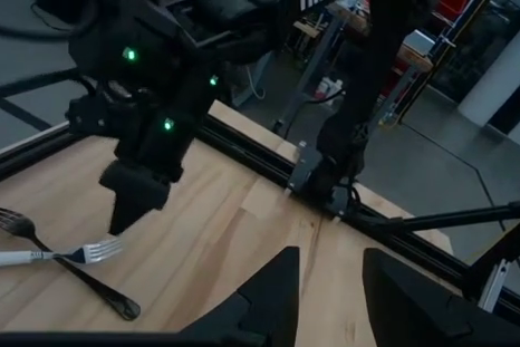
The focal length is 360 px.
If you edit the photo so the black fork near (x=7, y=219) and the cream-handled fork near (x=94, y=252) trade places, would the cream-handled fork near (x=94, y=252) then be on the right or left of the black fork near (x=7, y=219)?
left
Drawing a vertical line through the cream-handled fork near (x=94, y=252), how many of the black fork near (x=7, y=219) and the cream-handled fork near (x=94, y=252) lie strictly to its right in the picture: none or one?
none
